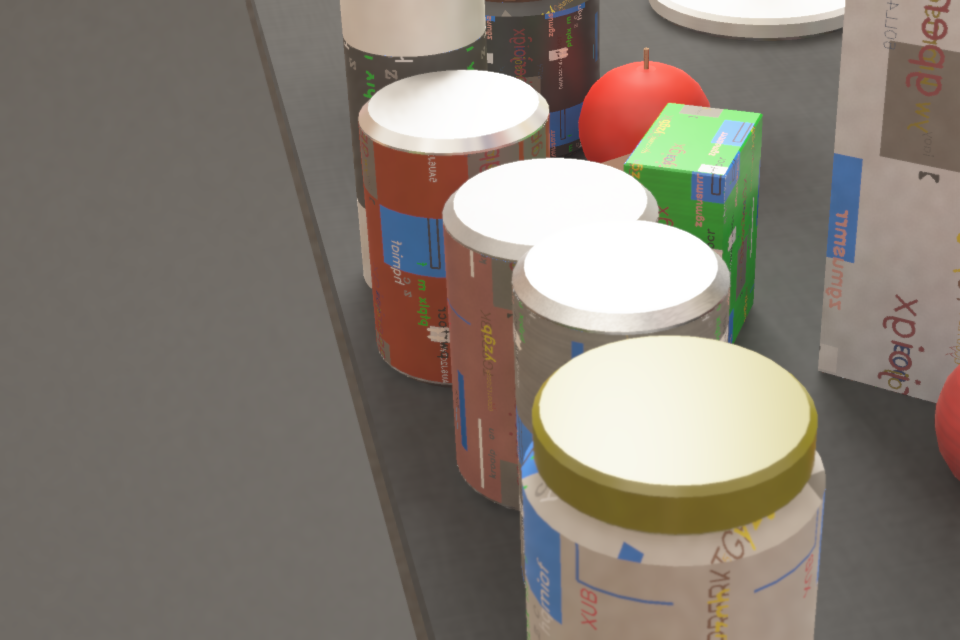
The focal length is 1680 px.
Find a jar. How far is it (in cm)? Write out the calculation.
Location: (672, 496)
Opposite edges: (522, 488), (824, 488)
Size in pixels = 824 - 522 = 302 px
Real size ~ 7.6 cm
Depth = focal length * real size / size in pixels = 1680 * 7.6 / 302 = 42.3 cm
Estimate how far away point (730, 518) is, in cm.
39.6
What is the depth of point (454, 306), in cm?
57.9
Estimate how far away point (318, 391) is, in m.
2.239
